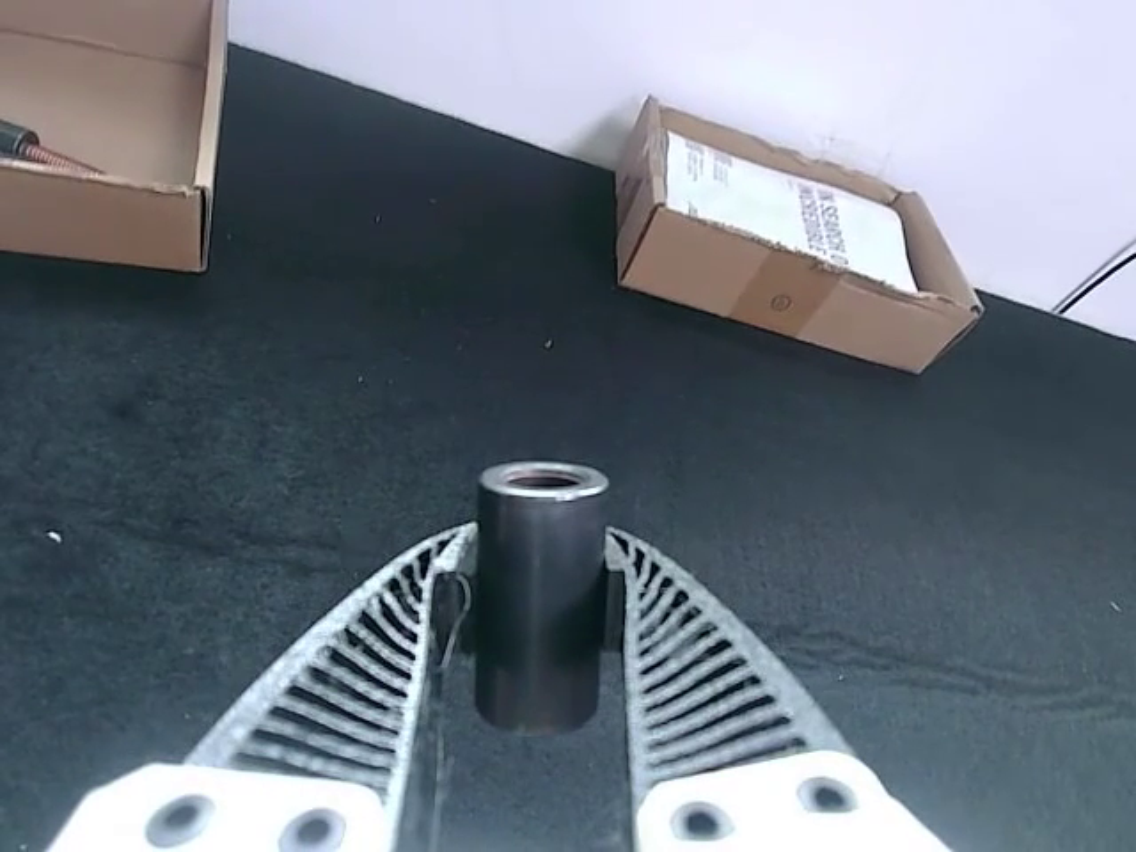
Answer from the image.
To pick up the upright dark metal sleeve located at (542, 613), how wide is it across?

About 2.0 cm.

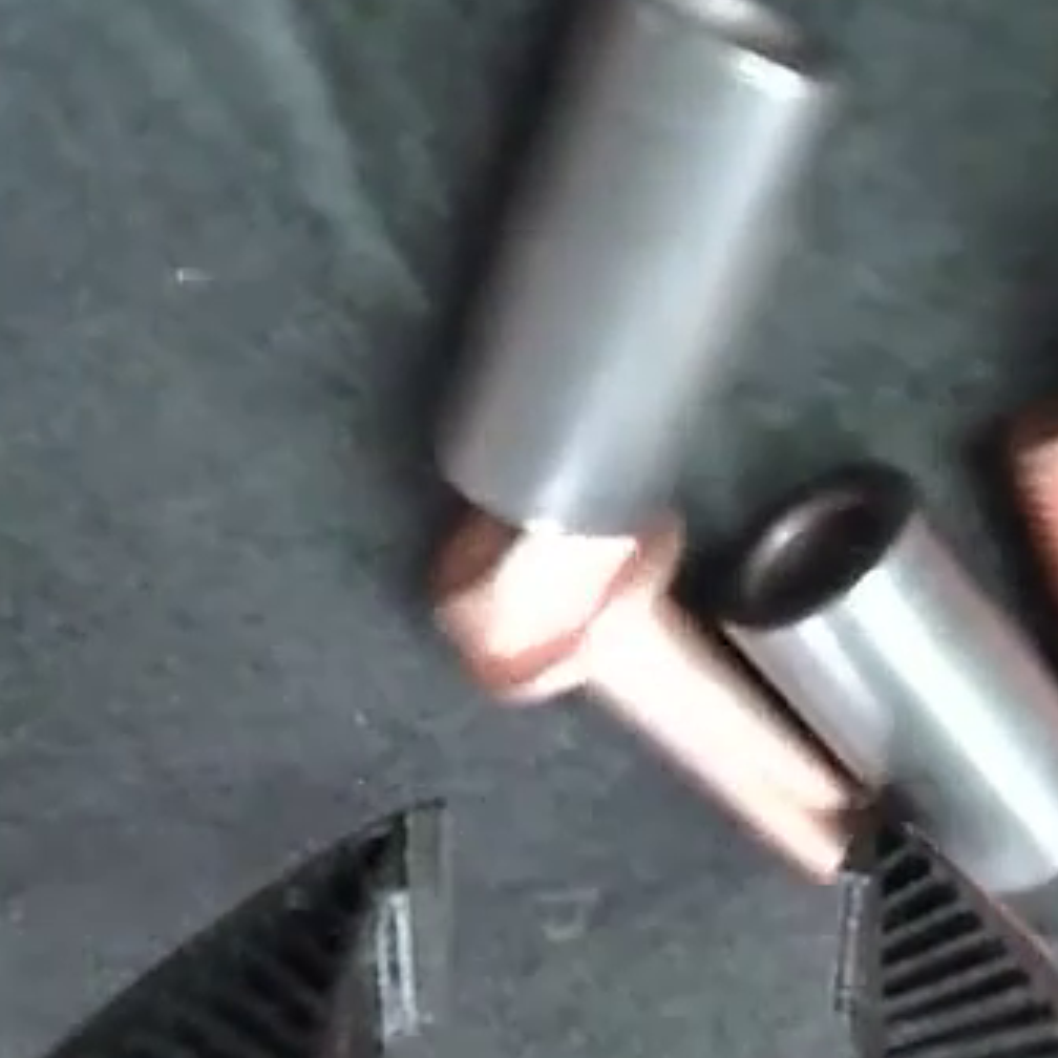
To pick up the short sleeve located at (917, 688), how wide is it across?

About 1.9 cm.

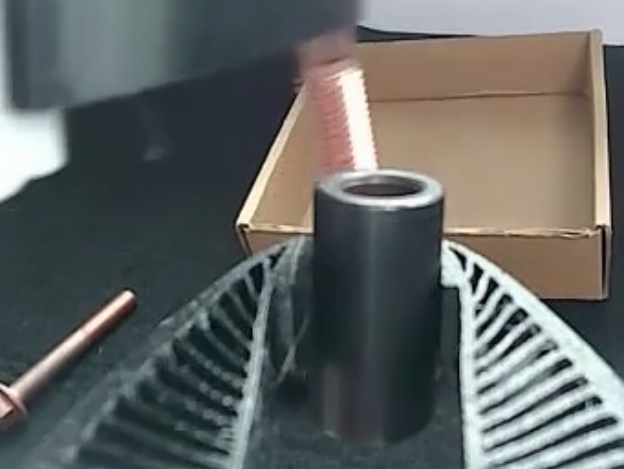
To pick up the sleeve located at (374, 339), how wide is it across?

About 1.9 cm.

